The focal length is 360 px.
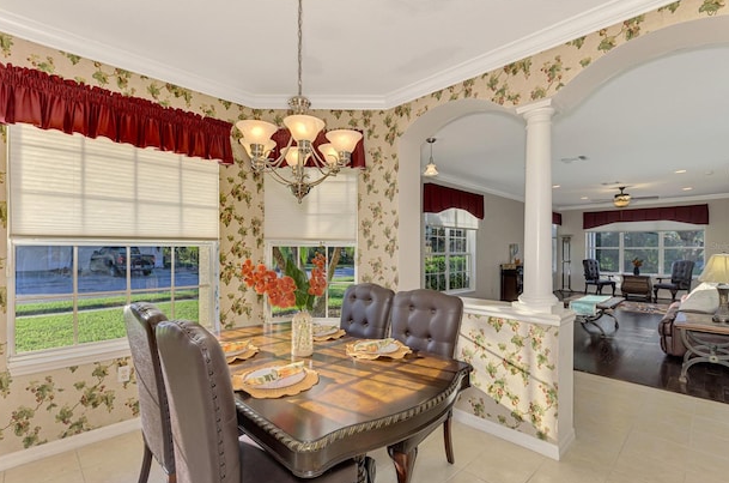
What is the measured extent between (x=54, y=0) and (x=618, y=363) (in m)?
5.80

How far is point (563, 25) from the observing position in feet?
7.34

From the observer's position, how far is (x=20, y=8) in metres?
2.16

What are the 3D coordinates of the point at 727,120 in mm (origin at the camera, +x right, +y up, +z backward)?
(3767, 1255, -3725)

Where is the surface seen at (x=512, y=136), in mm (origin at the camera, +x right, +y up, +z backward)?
(1753, 1243, -4270)

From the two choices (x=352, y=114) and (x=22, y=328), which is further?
(x=352, y=114)

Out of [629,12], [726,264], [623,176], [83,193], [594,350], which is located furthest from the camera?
[623,176]

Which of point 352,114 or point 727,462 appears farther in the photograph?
point 352,114

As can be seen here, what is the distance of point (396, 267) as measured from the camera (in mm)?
3228

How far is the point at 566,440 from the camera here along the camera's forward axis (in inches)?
94.3

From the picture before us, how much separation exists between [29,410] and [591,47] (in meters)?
4.13

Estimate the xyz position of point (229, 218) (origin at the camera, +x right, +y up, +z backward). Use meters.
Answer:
(-1.18, 0.20, -3.20)

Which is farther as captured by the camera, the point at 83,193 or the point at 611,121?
the point at 611,121

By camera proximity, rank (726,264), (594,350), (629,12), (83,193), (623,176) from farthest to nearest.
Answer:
(623,176) → (594,350) → (726,264) → (83,193) → (629,12)

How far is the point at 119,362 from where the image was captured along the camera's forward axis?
2628 mm

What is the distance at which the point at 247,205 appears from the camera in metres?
3.32

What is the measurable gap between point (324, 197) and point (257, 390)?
86.3 inches

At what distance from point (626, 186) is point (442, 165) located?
14.4ft

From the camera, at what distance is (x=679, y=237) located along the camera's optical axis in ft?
30.5

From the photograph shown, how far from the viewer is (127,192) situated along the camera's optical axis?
2679 mm

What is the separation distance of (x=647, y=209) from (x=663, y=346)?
6.59m

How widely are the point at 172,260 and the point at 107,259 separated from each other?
0.45m

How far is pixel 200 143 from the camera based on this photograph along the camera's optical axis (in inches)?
116
